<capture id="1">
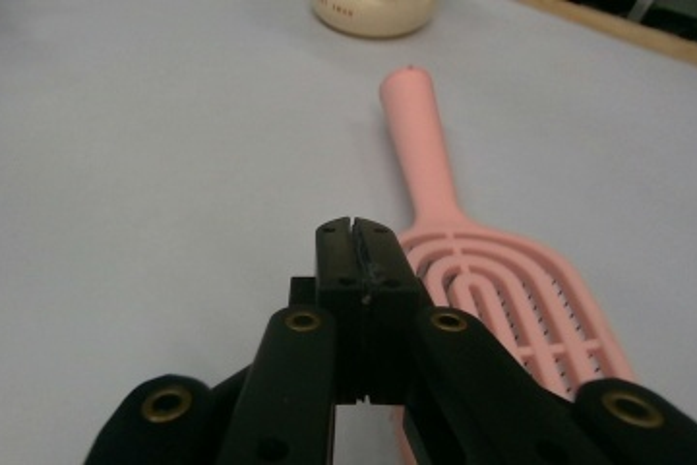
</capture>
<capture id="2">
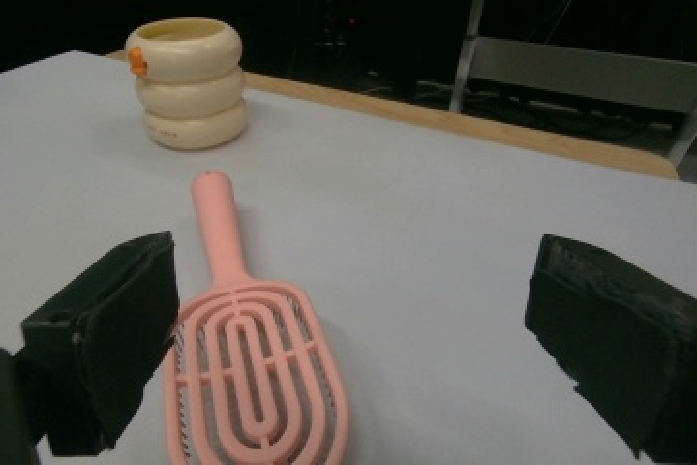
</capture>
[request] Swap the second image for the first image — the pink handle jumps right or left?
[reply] right
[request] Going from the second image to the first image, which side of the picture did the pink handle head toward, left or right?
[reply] right
